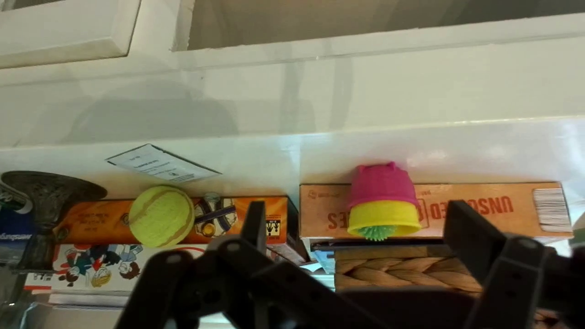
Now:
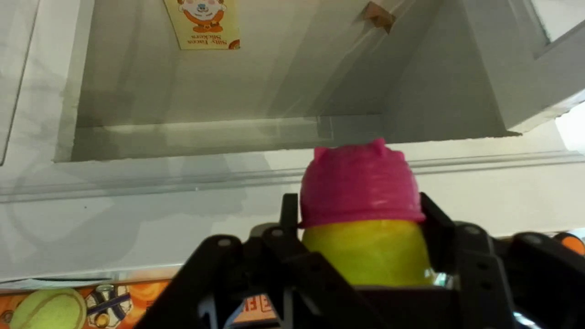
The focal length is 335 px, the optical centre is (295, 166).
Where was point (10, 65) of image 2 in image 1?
out of view
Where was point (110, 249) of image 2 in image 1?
[225, 119]
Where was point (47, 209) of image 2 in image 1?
[165, 82]
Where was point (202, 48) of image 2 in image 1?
out of view
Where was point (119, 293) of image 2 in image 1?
[224, 205]
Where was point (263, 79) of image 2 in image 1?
[368, 18]
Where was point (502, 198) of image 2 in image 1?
out of view
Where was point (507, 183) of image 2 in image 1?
out of view
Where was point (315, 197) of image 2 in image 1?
moved
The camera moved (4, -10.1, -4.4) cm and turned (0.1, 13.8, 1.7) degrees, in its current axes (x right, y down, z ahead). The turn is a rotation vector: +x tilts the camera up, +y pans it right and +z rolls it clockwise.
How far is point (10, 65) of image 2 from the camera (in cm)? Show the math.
Match in image 1: out of view, so can't triangulate
Depth ≈ 34.1 cm
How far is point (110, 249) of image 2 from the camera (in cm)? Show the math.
Match in image 1: (225, 119)
Lens distortion: small
Corrected for the turn = (225, 119) rotated by (-0.1, -13.8, -1.7) degrees = (133, 119)
Shift in y = 119 - 249 = -130 px
Pixels from centre = 119 - 166 = -47 px
Depth = (focal length · move down - pixels from centre · move ahead) / shift = (335 · (-10.1) - (-47) · (-4.4)) / (-130) = (-3383.5 - 206.8) / (-130) = -3590.3 / (-130) = 27.6 cm
